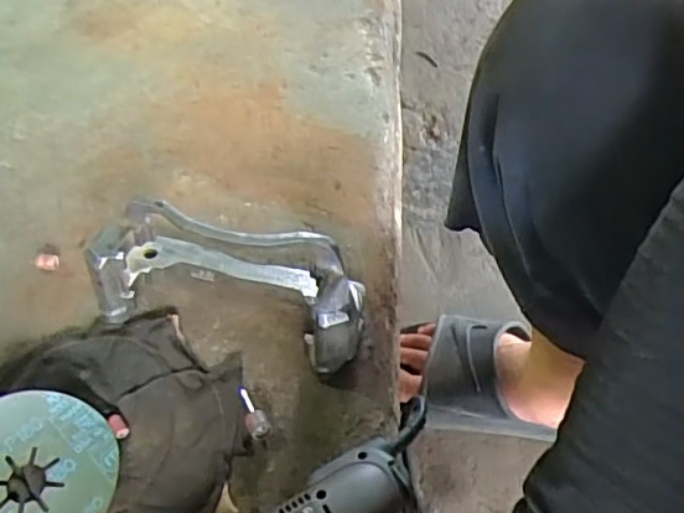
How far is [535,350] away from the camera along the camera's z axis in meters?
0.604

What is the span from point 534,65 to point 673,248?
0.372ft

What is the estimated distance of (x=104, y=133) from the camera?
621 mm

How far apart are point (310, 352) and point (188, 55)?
354 mm

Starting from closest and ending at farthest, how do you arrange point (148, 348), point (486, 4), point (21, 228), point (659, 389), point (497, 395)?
point (659, 389)
point (148, 348)
point (21, 228)
point (497, 395)
point (486, 4)

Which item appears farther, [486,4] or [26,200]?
[486,4]

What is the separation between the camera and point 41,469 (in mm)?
434

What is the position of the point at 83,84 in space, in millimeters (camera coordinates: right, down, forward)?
(-243, -161, 663)

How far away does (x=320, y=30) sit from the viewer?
27.75 inches

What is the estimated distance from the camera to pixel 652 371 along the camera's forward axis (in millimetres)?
244

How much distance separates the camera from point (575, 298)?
390 millimetres

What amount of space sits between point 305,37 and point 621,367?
530mm

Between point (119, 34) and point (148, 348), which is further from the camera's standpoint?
point (119, 34)

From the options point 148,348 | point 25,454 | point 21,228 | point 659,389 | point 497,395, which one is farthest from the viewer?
point 497,395

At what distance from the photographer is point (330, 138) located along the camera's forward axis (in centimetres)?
61.3

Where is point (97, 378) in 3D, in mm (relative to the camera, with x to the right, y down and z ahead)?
(-164, 82, 474)

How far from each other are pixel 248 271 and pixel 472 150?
7.85 inches

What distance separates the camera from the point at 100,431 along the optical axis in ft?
1.466

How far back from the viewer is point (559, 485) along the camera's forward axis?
269 mm

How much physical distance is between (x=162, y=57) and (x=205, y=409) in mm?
376

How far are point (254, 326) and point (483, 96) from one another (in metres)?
0.242

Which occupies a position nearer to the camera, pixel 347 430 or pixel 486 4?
pixel 347 430

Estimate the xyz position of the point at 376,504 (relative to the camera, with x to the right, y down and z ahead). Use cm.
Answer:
(1.9, 13.8, 39.1)
